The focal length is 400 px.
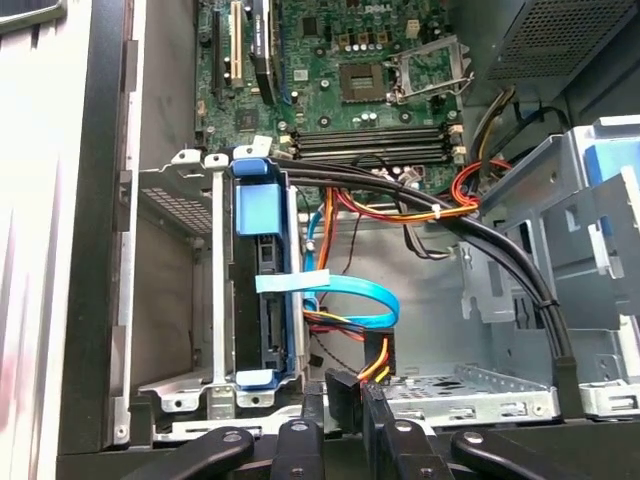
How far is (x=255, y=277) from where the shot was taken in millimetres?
185

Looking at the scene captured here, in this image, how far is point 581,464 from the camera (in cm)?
16.0

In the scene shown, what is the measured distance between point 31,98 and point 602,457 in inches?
20.83

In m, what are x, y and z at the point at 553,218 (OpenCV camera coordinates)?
(0.135, -0.015, 0.227)

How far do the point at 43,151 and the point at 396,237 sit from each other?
354 mm

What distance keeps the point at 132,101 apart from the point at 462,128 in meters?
0.262

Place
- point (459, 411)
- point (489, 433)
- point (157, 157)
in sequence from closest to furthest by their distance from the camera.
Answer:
point (489, 433) < point (459, 411) < point (157, 157)

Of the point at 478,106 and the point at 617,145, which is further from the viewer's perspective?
the point at 478,106

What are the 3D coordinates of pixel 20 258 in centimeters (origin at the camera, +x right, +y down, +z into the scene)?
(-28.0, 1.3, 36.5)

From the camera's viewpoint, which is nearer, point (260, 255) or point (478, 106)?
point (260, 255)

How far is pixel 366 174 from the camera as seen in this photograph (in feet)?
0.951

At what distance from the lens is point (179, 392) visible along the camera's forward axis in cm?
19.2

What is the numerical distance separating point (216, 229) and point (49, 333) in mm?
256

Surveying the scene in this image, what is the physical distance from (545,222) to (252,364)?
0.188 metres

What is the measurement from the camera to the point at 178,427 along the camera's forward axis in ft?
0.563

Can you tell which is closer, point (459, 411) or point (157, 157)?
point (459, 411)

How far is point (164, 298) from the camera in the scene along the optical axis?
281 mm

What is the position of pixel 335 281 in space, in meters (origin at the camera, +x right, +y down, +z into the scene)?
(0.007, 0.018, 0.186)

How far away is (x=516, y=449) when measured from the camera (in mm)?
100

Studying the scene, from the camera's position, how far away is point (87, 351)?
0.173m

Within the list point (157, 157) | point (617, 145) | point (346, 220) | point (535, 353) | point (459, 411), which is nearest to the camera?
point (459, 411)

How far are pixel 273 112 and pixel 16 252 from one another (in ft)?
0.899

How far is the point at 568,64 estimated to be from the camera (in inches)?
12.66
